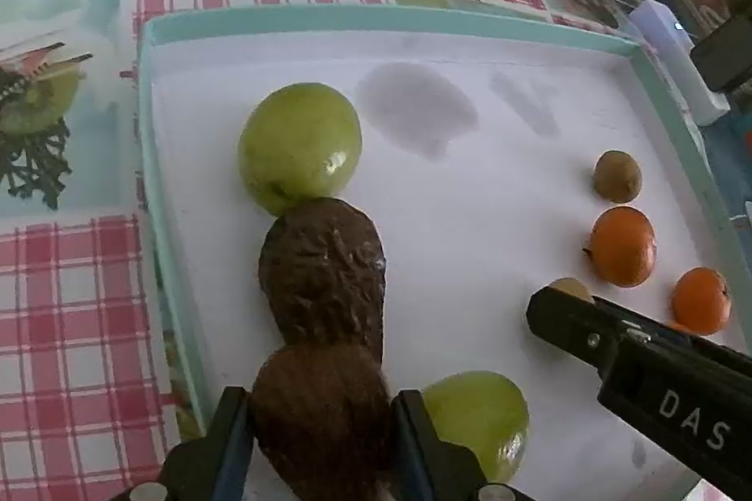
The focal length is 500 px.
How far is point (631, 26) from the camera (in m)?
0.308
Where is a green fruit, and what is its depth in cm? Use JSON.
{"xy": [299, 139], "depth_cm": 14.4}
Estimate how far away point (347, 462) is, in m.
0.106
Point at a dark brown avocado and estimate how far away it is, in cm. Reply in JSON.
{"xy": [321, 430], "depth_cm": 10.4}
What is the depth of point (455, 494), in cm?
8.0
